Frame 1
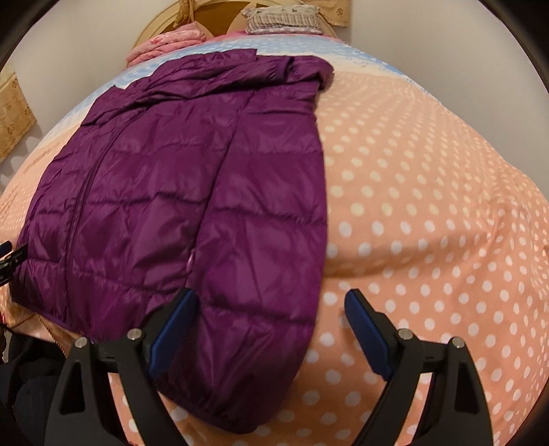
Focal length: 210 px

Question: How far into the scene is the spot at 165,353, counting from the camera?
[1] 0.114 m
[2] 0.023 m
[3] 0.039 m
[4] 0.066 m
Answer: [4]

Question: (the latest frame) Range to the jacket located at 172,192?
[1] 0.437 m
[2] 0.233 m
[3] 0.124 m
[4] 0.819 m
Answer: [3]

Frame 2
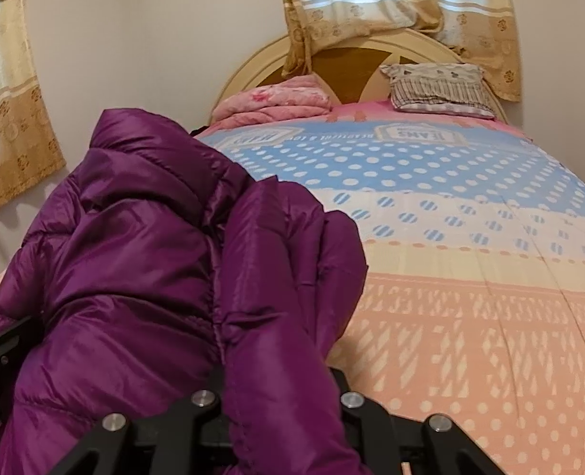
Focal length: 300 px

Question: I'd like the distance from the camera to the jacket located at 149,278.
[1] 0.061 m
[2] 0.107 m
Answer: [2]

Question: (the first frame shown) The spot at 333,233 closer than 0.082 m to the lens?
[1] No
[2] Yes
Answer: [1]

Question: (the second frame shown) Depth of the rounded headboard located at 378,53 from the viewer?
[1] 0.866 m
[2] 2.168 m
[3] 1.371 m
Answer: [3]

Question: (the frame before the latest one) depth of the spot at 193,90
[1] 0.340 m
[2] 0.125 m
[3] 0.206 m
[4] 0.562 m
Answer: [3]

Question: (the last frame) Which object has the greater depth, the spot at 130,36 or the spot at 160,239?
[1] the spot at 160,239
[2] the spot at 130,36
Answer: [2]

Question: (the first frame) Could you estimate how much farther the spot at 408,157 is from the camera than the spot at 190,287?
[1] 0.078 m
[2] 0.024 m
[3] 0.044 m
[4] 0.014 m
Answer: [3]

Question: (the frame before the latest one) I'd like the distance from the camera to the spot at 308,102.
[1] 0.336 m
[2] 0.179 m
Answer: [2]

